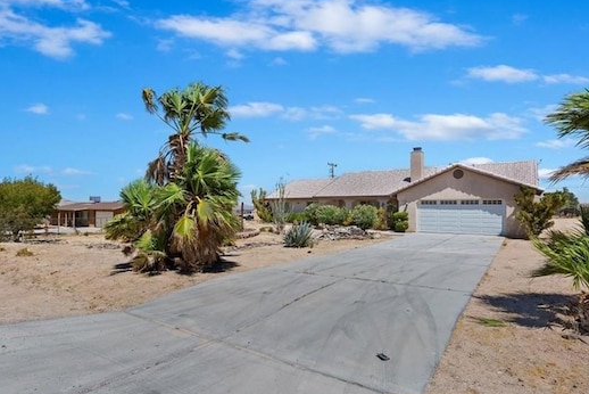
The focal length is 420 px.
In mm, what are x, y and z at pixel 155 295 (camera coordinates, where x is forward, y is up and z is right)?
(9023, -2163, -3062)

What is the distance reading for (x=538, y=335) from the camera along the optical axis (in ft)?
20.0

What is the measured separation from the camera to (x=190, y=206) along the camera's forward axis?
37.0 ft

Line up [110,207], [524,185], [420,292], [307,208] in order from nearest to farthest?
[420,292] → [524,185] → [307,208] → [110,207]

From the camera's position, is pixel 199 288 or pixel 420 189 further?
pixel 420 189

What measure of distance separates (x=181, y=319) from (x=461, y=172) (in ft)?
83.3

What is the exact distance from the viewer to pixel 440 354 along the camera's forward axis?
544 centimetres

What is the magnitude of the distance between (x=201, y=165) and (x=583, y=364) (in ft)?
30.6

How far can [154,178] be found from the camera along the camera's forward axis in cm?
1278

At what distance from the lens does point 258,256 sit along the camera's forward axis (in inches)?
592

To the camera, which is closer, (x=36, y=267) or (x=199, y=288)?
(x=199, y=288)

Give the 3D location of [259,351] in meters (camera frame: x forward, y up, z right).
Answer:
(5.54, -2.08, -0.47)

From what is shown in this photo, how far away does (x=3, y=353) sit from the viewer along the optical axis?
17.6 ft

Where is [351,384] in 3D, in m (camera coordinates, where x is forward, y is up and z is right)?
(4.51, -2.06, 0.63)

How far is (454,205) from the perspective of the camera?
1132 inches

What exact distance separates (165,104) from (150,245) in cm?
445

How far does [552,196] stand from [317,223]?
16.0 m

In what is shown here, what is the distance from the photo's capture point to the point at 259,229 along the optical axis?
96.6ft

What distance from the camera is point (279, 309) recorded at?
771cm

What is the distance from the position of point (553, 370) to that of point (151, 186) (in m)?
10.8

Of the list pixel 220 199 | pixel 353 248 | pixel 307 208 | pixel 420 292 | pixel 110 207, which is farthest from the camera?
pixel 110 207

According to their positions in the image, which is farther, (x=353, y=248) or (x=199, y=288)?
(x=353, y=248)

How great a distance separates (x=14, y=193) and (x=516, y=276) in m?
31.7
